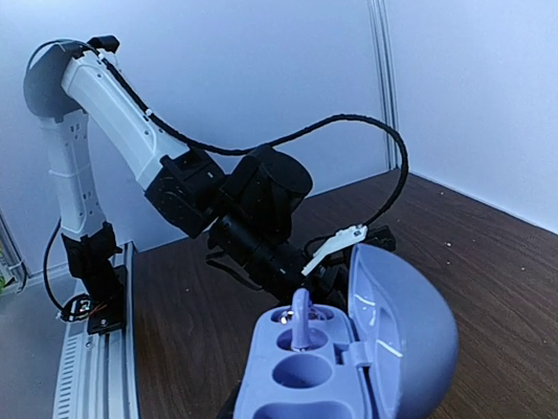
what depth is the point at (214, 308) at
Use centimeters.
52.2 cm

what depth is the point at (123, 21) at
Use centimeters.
61.6 cm

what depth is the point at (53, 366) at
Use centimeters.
43.3 cm

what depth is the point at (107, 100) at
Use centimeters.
35.2 cm

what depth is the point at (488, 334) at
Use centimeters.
36.4 cm

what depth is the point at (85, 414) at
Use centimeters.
34.9 cm

